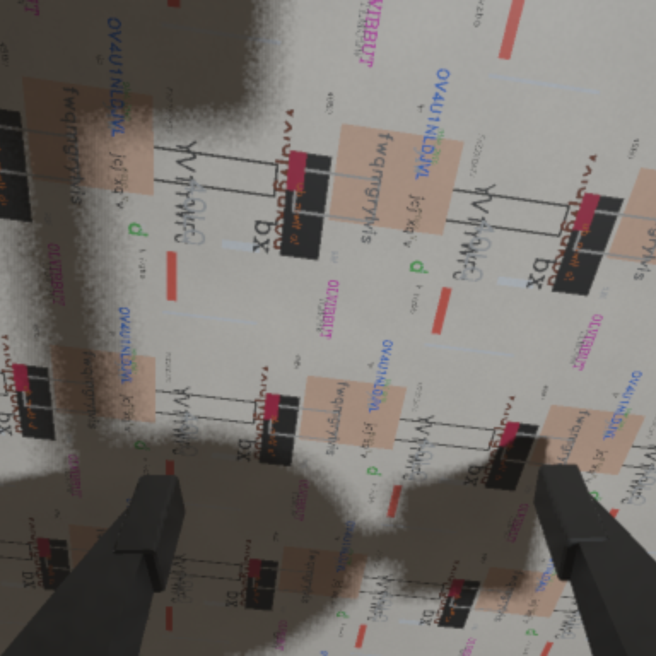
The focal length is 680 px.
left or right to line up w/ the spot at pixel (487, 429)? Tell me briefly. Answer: Right, I think.
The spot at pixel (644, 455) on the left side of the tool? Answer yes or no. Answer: no
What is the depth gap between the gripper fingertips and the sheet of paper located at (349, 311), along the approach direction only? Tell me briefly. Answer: Close to 0.5 inches.
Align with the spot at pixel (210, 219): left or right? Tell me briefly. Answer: Left, no doubt.
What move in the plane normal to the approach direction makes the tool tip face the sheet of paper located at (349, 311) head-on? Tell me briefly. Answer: Approximately 0.1 inches to the left and 1.4 inches up.
